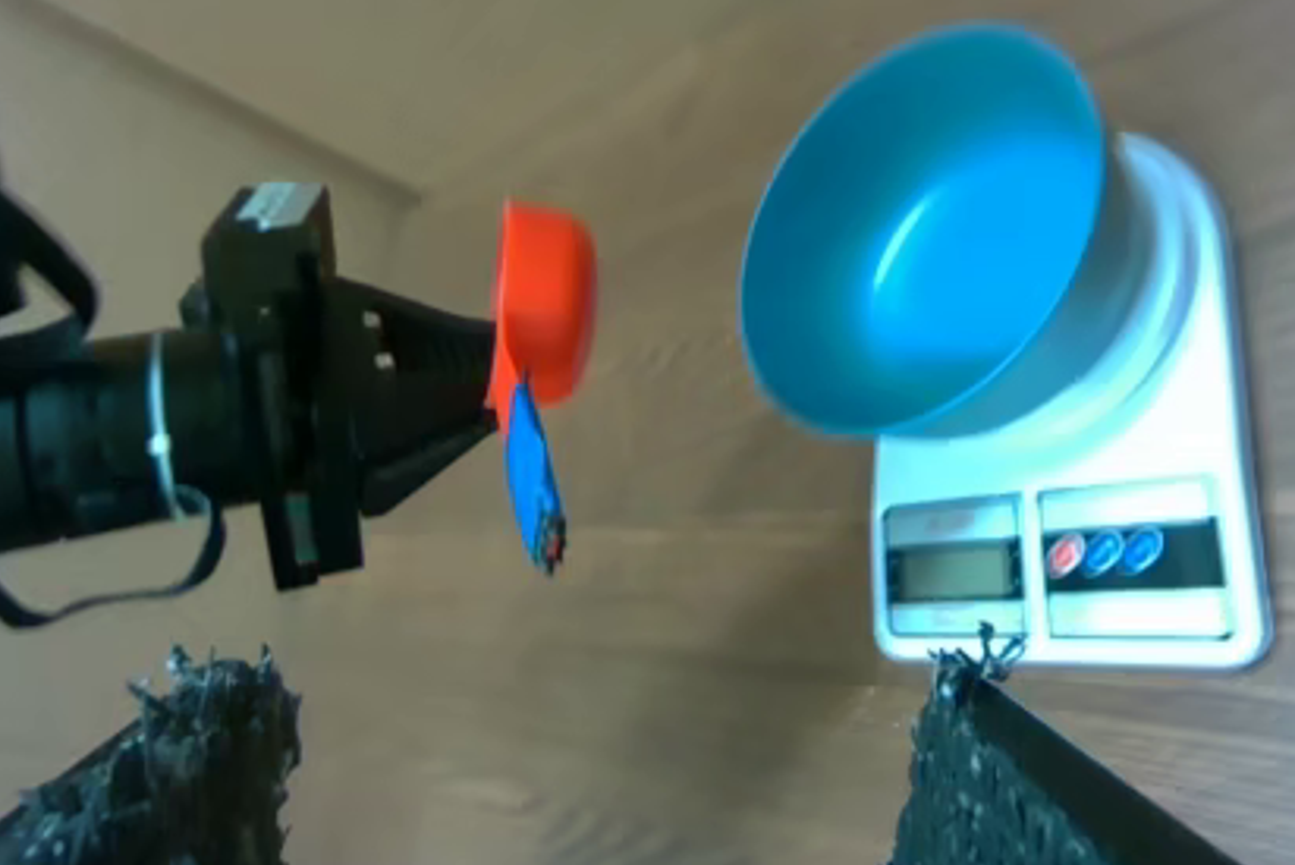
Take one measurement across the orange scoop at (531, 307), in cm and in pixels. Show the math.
Real size ~ 2.8 cm
Endpoints: (494, 305), (591, 312)
Size in pixels = sqrt((591 - 494)**2 + (312 - 305)**2) = 97 px
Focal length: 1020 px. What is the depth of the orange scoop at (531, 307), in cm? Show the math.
Depth = focal length * real size / size in pixels = 1020 * 2.8 / 97 = 29.4 cm
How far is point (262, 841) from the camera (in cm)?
8.7
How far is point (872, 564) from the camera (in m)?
0.471
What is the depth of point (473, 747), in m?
0.676
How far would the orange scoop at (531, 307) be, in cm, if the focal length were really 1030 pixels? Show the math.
Depth = focal length * real size / size in pixels = 1030 * 2.8 / 97 = 29.7 cm
